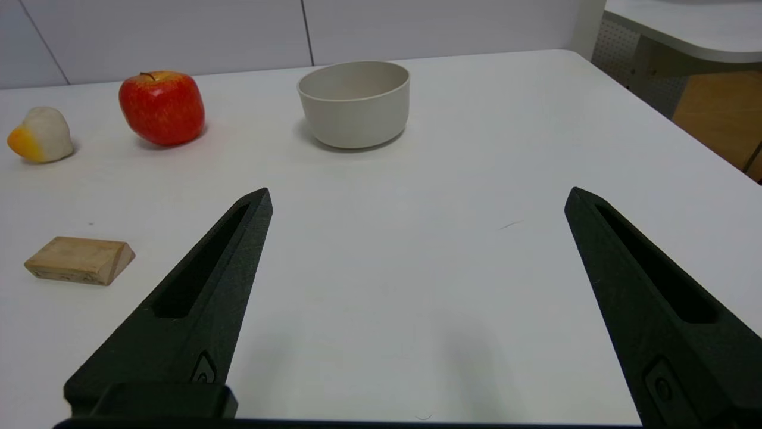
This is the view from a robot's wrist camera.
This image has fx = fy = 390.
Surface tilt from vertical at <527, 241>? Roughly 90 degrees.
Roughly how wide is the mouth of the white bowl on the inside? Roughly 10.2 centimeters.
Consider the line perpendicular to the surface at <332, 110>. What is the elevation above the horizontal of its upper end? Roughly 9 degrees.
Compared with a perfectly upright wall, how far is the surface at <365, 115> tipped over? Roughly 12 degrees.
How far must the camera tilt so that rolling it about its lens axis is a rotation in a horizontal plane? Roughly 52 degrees.
